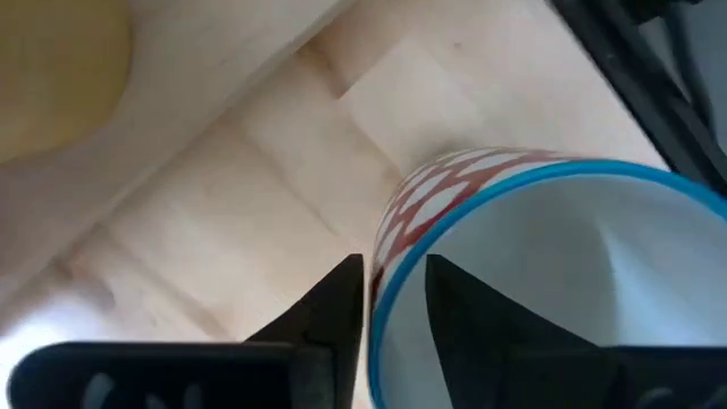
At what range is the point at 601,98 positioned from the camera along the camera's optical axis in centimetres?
16.3

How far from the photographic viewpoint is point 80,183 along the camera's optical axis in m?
0.127

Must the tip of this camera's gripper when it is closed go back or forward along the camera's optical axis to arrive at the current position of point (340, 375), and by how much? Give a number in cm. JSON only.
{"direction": "back", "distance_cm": 4.8}

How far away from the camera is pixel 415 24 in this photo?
0.155 metres

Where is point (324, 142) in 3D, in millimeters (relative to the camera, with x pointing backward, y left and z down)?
(-167, 19, -30)

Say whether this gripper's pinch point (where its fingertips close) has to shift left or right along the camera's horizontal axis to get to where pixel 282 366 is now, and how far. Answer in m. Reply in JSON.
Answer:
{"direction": "left", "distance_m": 0.018}

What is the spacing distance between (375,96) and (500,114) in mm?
56

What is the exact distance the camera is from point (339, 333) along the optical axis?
0.062 m

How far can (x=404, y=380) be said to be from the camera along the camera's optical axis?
0.099m

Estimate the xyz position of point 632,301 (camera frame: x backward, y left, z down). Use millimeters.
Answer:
(-112, -82, 29)

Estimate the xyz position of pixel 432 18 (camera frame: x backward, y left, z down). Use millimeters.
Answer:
(-155, -28, -80)

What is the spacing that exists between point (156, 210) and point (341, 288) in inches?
5.27

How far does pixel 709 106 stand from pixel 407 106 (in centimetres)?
13.4

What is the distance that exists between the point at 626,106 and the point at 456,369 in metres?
0.152

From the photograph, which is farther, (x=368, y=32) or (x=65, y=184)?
(x=368, y=32)

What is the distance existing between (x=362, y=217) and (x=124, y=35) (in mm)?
112

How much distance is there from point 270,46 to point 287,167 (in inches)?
2.45

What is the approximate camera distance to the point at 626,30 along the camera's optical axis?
15.3 centimetres

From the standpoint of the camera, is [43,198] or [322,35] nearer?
[43,198]

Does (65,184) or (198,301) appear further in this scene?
(198,301)

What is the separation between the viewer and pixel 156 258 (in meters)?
0.180

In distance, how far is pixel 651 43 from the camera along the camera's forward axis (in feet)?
0.503

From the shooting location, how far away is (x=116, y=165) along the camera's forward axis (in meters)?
0.126

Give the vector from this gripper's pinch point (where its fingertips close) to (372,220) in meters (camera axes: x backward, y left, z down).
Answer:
(-0.066, 0.007, -0.013)

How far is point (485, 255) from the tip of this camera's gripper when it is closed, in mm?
62
